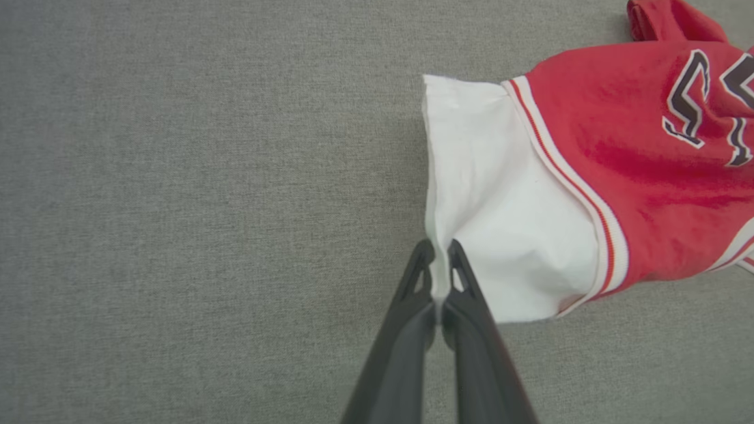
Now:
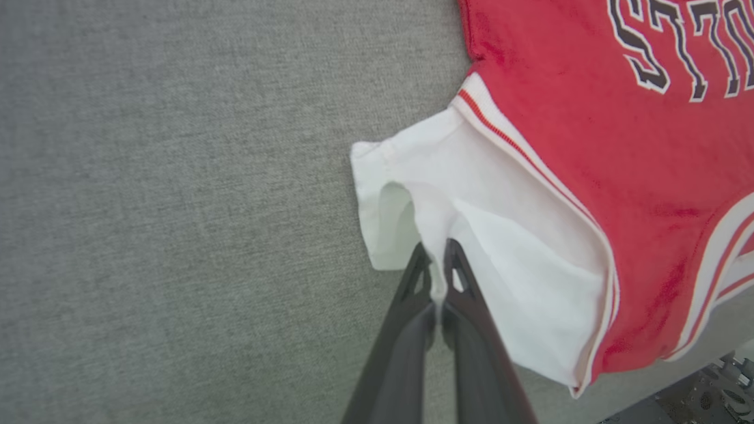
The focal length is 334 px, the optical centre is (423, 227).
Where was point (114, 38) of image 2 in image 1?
[260, 121]
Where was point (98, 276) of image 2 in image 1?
[218, 269]
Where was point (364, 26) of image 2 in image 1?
[417, 124]
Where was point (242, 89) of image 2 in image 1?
[332, 158]
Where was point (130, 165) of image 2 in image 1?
[255, 199]
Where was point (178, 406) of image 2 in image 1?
[248, 373]
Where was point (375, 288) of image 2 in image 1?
hidden
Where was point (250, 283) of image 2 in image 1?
[316, 288]
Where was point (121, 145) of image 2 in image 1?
[252, 186]
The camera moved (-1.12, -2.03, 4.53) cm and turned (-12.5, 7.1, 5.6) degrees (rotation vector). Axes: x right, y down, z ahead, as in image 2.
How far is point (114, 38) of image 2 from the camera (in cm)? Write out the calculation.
In image 1: (260, 121)
Lens distortion: too large to triangulate
Depth by eye ≈ 11.3 cm
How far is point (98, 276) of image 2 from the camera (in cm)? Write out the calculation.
In image 1: (218, 269)
Lens distortion: too large to triangulate
Depth by eye ≈ 11.0 cm
